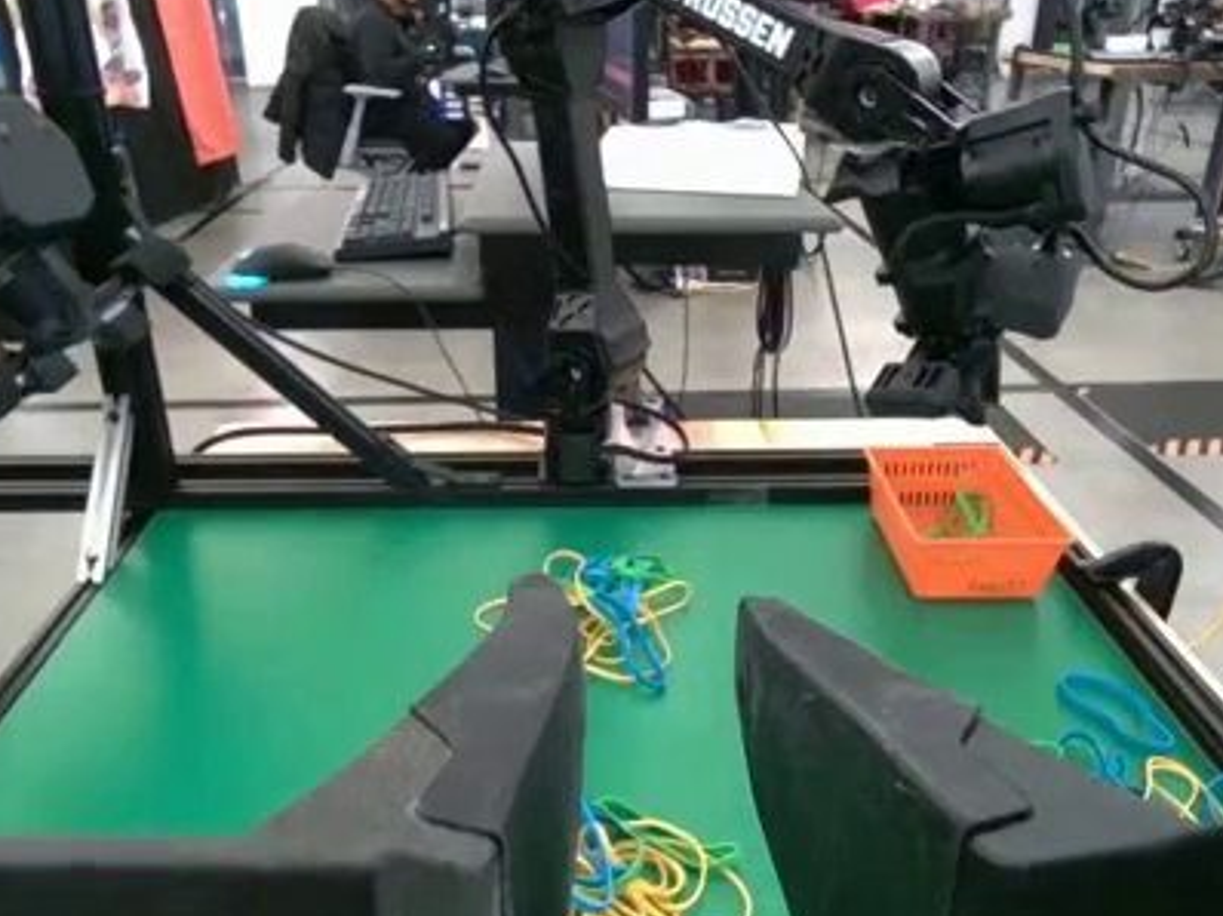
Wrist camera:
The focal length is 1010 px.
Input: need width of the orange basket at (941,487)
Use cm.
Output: 12.9 centimetres.
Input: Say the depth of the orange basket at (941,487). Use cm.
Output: 81.1 centimetres.
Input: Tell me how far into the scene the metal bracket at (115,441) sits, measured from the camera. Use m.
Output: 0.778 metres.
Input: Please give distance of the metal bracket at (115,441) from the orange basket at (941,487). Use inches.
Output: 25.9 inches.
